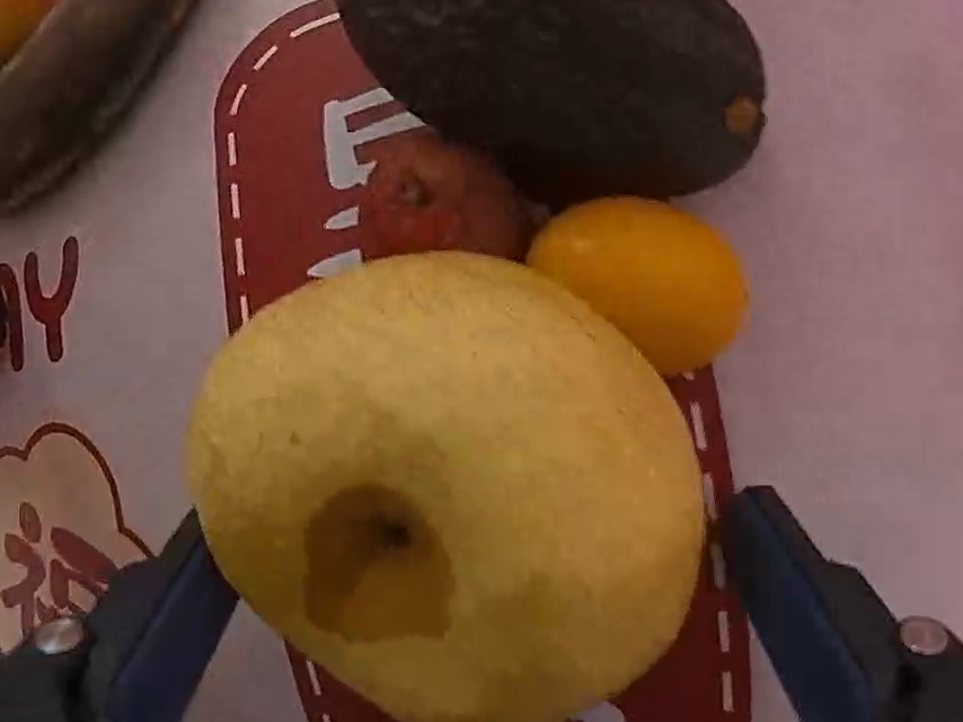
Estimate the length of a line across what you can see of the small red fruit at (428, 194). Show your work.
Real size ≈ 2.7 cm
Opposite edges: (363, 194), (518, 194)
Size in pixels = 518 − 363 = 155 px
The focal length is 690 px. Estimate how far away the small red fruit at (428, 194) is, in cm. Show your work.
Depth = focal length × real size / size in pixels = 690 × 2.7 / 155 = 12.0 cm
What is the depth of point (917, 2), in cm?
12.6
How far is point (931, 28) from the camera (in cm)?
12.4
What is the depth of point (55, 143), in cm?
14.6
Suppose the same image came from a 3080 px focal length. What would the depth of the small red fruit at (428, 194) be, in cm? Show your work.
Depth = focal length × real size / size in pixels = 3080 × 2.7 / 155 = 53.7 cm
